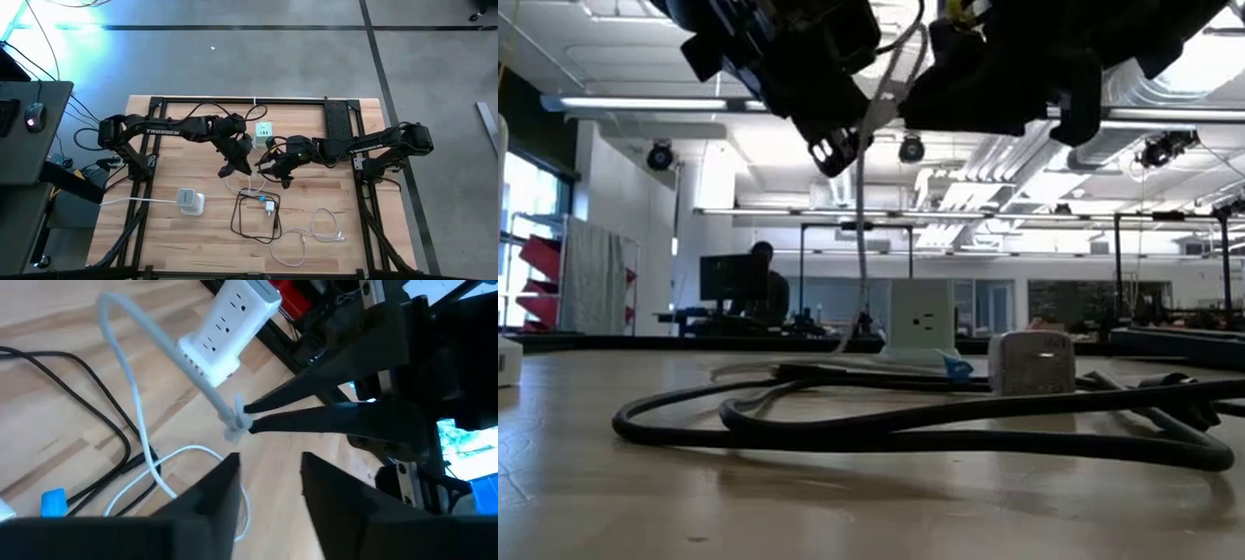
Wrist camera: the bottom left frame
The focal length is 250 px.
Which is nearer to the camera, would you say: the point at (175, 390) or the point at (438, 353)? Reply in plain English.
Weighing the point at (175, 390) against the point at (438, 353) for camera distance, the nearer is the point at (438, 353).

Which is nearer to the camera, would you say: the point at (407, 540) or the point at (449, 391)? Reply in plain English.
Weighing the point at (407, 540) against the point at (449, 391) for camera distance, the nearer is the point at (407, 540).

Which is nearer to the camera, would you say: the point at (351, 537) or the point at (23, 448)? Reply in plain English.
Weighing the point at (351, 537) against the point at (23, 448) for camera distance, the nearer is the point at (351, 537).

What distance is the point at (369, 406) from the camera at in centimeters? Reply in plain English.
The distance between the lens and the point at (369, 406) is 12.1 cm.

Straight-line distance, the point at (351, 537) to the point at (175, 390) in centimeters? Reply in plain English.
The distance of the point at (351, 537) from the point at (175, 390) is about 30.0 cm.

